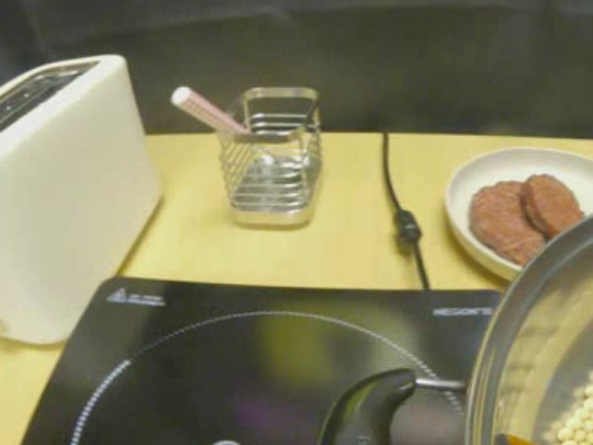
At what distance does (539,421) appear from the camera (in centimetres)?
16.4

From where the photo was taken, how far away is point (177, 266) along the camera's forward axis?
42.7cm

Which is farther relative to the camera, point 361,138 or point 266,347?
point 361,138

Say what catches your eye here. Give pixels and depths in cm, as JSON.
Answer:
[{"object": "black cooktop", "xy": [186, 379], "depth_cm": 26.1}, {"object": "toaster", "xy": [27, 190], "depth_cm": 30.2}]

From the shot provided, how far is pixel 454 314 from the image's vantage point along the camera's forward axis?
27.6 centimetres

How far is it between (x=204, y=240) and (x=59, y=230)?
0.488 ft

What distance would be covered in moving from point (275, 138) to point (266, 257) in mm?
116

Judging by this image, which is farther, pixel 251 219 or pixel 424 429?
pixel 251 219

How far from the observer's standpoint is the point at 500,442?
116mm

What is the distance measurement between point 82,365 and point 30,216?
0.390 ft

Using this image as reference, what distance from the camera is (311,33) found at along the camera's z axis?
1.814 feet

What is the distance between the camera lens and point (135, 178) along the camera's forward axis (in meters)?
0.45

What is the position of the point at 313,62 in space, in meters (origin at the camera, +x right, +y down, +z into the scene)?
(0.013, -0.226, 0.578)

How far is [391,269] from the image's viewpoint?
392 mm

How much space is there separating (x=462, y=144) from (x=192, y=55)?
0.37 metres

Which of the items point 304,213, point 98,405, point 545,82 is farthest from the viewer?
point 545,82

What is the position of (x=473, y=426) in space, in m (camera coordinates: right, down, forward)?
(0.045, 0.065, 0.116)

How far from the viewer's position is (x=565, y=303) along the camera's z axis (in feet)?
0.57
